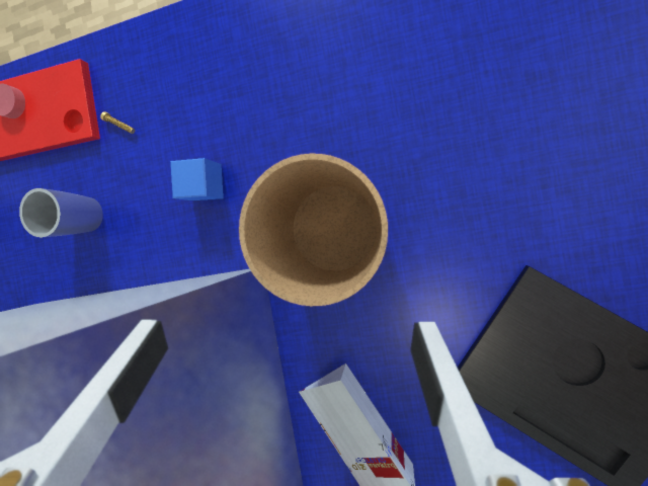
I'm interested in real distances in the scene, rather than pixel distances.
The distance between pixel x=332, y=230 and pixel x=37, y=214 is 11.5 in.
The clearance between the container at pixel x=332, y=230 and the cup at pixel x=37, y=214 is 8.0 in.
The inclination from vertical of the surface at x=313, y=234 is 90 deg.
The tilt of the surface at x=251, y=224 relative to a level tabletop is 88 deg.
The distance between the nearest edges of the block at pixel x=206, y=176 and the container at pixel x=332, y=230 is 2.8 in.
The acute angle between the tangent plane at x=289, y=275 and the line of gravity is 3 deg.
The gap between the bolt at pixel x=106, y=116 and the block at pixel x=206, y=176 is 2.8 in.
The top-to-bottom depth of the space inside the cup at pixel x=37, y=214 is 2.0 in.
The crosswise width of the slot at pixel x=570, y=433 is 0.9 in.
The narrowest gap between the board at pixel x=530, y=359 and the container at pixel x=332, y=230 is 4.6 in.
